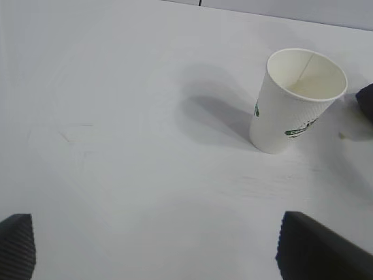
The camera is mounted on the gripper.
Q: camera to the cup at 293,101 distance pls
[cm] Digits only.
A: 38.2
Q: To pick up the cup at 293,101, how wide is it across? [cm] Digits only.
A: 8.6
